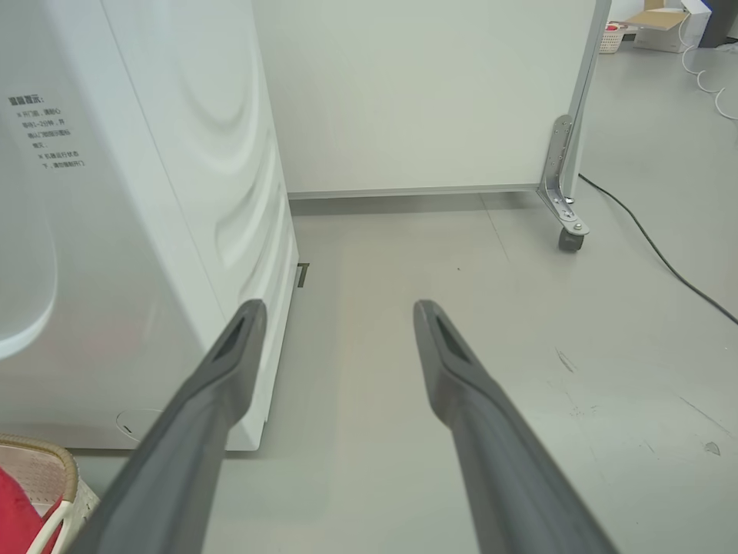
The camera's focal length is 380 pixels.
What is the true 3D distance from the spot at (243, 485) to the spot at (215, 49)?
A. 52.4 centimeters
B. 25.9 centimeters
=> A.
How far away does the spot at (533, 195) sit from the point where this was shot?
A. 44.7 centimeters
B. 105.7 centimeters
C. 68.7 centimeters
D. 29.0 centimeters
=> B.
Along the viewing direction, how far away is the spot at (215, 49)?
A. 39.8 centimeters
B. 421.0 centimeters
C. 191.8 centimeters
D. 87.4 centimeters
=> A.
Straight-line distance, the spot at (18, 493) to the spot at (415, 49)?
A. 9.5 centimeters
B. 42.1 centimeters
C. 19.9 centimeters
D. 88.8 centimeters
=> D.
